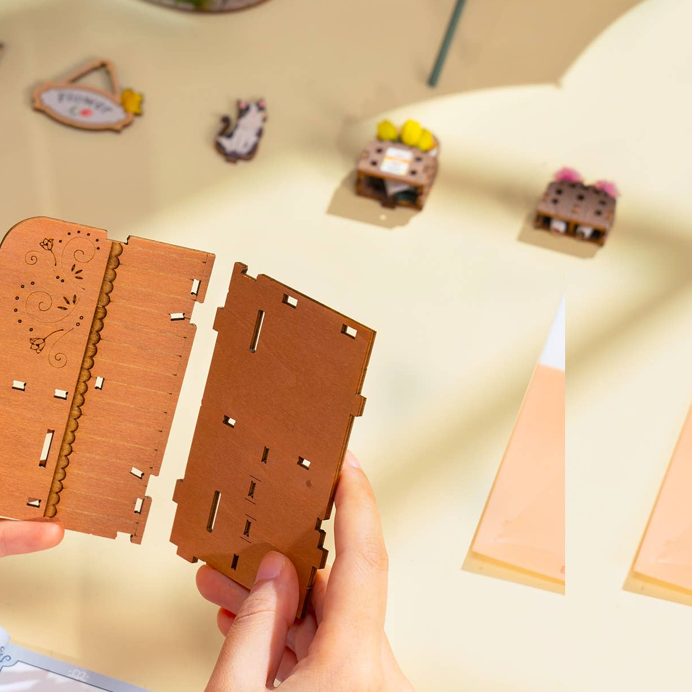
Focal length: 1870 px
How long is the plain brown wooden puzzle panel located at x=270, y=431 in actual size?
Roughly 9.0 cm.
What width must the gripper clear to close on the plain brown wooden puzzle panel located at x=270, y=431?
Roughly 4.5 cm.
